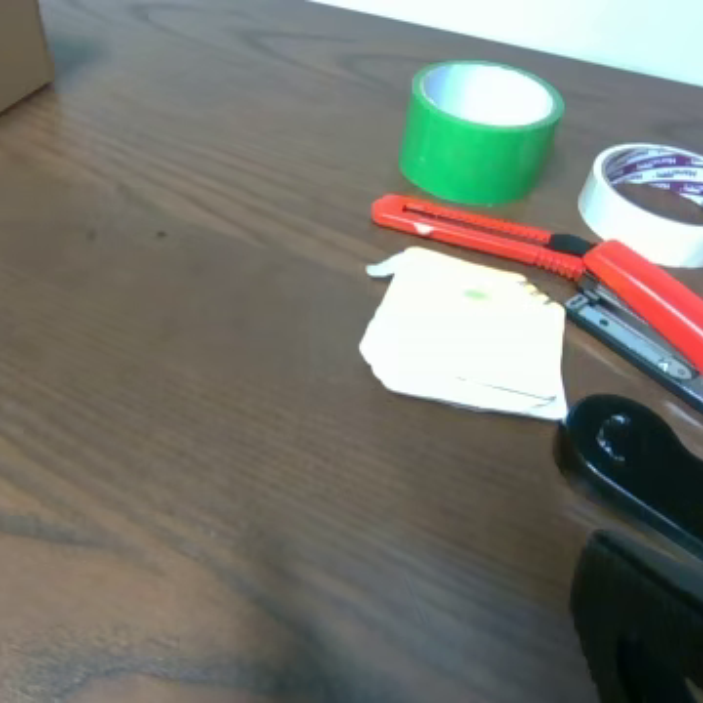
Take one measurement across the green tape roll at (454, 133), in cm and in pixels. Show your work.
Real size ~ 8.0 cm
Edge pixels: (408, 121), (549, 145)
Apparent size = sqrt((549 - 408)**2 + (145 - 121)**2) = 143 px
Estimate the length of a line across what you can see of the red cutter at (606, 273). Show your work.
Real size ~ 4.2 cm
Edge pixels: (577, 323), (624, 244)
Apparent size = sqrt((624 - 577)**2 + (323 - 244)**2) = 92 px
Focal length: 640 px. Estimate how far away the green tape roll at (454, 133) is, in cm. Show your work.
Distance = focal length * real size / apparent size = 640 * 8.0 / 143 = 35.8 cm
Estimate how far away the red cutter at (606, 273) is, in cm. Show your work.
Distance = focal length * real size / apparent size = 640 * 4.2 / 92 = 29.2 cm
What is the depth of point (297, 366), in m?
0.289
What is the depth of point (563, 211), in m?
0.375
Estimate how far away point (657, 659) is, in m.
0.078
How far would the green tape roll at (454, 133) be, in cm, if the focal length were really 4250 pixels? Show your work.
Distance = focal length * real size / apparent size = 4250 * 8.0 / 143 = 237.8 cm
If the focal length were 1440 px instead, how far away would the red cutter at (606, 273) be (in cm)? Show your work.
Distance = focal length * real size / apparent size = 1440 * 4.2 / 92 = 65.7 cm
